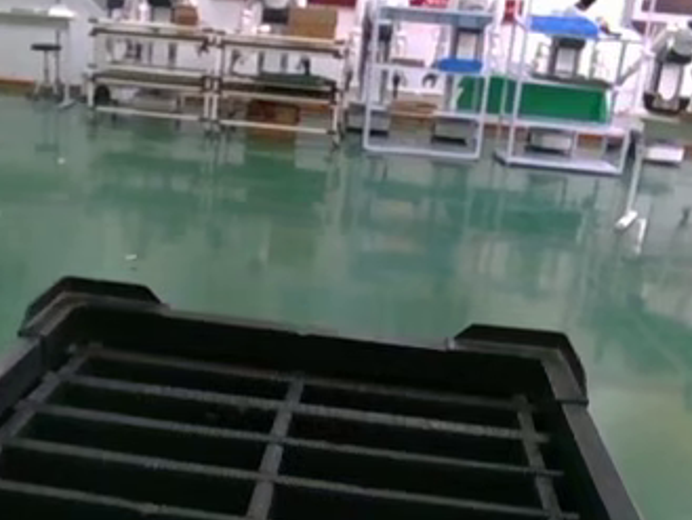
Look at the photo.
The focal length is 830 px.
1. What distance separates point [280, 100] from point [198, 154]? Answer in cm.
Roughly 94 cm
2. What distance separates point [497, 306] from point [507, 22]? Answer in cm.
Roughly 313 cm
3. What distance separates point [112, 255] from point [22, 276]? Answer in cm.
Roughly 42 cm
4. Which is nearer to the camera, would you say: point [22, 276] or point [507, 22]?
Point [22, 276]
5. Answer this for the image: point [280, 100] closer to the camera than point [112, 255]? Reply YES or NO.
NO
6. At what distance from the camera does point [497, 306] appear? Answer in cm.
Roughly 339 cm
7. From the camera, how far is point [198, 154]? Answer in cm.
Roughly 532 cm
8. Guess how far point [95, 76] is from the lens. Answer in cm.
Roughly 605 cm
